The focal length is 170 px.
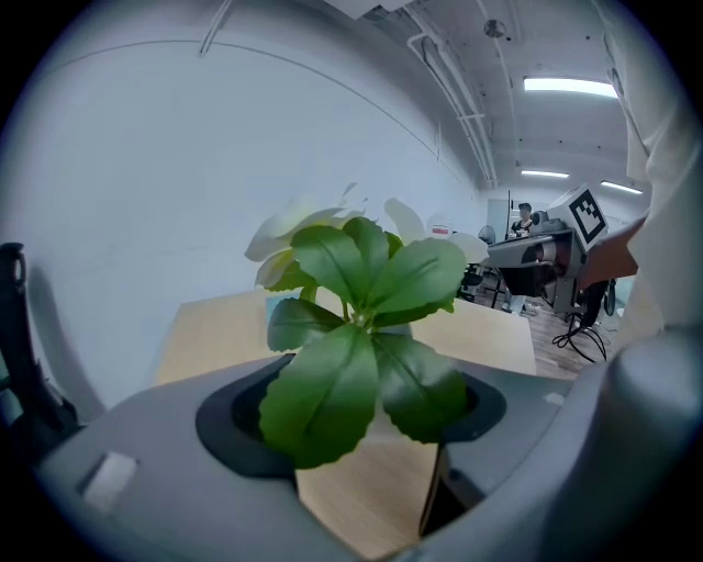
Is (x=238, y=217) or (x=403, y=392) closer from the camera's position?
(x=403, y=392)

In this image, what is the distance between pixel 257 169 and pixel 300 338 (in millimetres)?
872

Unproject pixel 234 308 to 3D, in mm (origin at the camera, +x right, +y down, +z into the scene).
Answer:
(-434, 110, 522)

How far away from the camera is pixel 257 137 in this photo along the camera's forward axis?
577mm

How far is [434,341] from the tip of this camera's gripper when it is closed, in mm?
356

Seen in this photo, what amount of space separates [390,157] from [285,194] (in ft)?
3.254

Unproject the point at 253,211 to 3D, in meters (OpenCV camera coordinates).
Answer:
(-0.468, -0.316, 0.670)

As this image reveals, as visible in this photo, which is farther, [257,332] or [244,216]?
[244,216]

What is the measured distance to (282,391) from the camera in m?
0.069

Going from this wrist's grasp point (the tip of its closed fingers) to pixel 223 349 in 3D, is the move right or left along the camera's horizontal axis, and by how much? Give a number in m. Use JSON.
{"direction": "left", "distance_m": 0.320}

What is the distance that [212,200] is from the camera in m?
0.539

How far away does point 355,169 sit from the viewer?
0.998m

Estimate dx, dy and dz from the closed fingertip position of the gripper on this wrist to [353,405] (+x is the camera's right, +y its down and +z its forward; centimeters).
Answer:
(-0.8, 0.6, -4.4)

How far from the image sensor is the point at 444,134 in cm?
184.2

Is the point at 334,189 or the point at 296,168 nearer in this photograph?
the point at 296,168

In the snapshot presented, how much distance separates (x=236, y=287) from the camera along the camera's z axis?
2.262 feet

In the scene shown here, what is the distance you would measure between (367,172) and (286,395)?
1.307 m

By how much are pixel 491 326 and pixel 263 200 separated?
1051 mm

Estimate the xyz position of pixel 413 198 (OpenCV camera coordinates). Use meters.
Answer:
(0.603, -0.822, 1.530)

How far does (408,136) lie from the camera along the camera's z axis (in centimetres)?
129.2

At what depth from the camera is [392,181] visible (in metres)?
1.270

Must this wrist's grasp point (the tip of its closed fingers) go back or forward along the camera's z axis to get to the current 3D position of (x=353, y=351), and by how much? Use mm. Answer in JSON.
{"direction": "back", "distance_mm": 31}

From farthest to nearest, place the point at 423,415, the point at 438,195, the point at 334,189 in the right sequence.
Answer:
1. the point at 438,195
2. the point at 334,189
3. the point at 423,415

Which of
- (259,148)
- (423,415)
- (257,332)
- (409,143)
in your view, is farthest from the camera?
(409,143)

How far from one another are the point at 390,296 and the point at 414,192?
70.78 inches

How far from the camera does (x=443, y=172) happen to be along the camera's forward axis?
194.0cm

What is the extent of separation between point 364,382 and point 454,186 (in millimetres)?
3207
